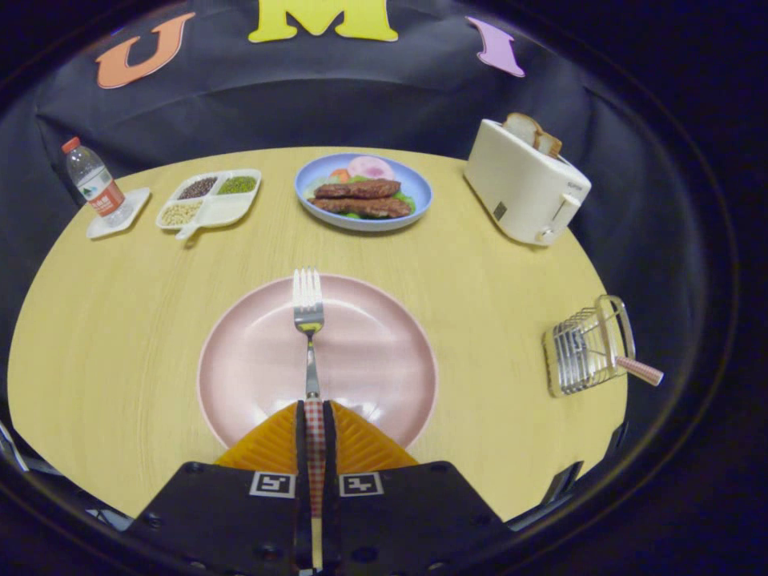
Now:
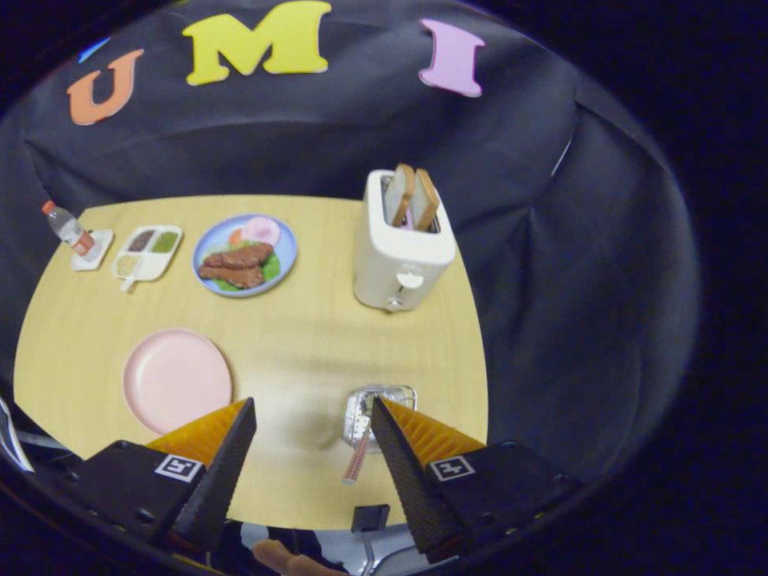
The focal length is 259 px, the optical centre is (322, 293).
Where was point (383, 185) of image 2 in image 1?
[492, 129]
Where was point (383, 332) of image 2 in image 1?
[538, 268]
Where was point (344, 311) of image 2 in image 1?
[498, 248]
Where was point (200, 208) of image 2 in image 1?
[271, 157]
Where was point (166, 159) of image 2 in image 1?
[216, 115]
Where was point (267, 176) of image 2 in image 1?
[340, 133]
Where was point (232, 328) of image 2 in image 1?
[385, 271]
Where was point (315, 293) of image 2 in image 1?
[462, 230]
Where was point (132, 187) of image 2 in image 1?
[166, 152]
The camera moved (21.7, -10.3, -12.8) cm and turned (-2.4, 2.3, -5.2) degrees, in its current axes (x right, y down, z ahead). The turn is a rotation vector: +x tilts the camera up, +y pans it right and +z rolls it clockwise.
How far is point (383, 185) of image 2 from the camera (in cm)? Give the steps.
Match in image 1: (492, 129)
Lens distortion: too large to triangulate
Depth by eye ≈ 41.4 cm
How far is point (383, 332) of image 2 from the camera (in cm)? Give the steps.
Match in image 1: (538, 268)
Lens distortion: too large to triangulate
Depth by eye ≈ 43.0 cm
